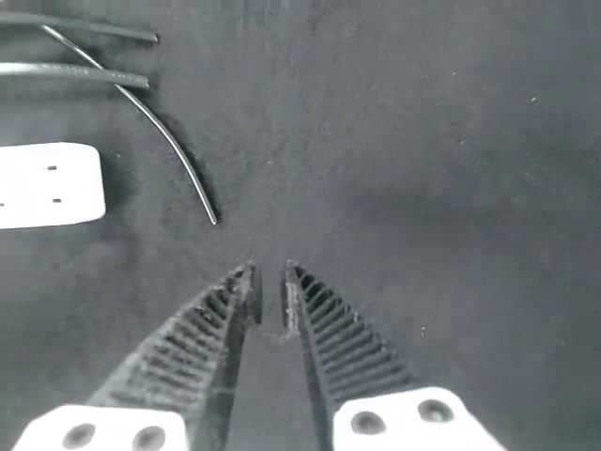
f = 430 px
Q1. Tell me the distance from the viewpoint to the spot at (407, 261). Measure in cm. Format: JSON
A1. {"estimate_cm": 18.3}

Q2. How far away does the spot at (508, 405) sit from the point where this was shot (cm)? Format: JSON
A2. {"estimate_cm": 19.3}

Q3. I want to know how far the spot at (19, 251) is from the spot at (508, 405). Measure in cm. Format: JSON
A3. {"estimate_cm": 22.3}

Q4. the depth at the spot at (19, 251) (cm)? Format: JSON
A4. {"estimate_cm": 17.9}

